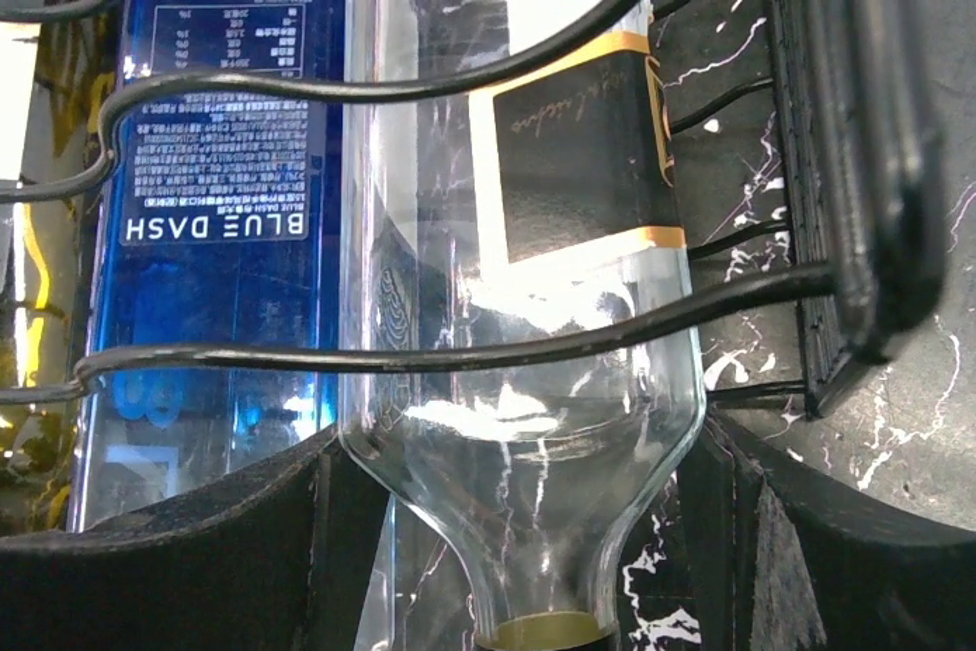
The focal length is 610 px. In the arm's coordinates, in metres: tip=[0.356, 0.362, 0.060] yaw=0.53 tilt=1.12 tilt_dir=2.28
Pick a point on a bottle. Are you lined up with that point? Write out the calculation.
Bottle: pixel (42, 87)
Where the gripper would land if lowered vertically: (539, 415)
Offset right in the image: about -0.135 m
Offset up in the image: about 0.093 m
Image right, in the arm's axes = (cos(yaw), sin(yaw)) = (cos(0.53), sin(0.53)) = (0.863, 0.506)
Image up, in the arm's axes = (-sin(yaw), cos(yaw)) = (-0.506, 0.863)
Move = offset right * image right + offset up * image up = -0.135 * (0.863, 0.506) + 0.093 * (-0.506, 0.863) = (-0.164, 0.012) m
New position = tip + move = (0.356, 0.362) + (-0.164, 0.012) = (0.192, 0.374) m
Length of the move = sqrt((-0.164)^2 + 0.012^2) = 0.164 m
Lined up (within 0.02 m)? 0.164 >= 0.02, so no
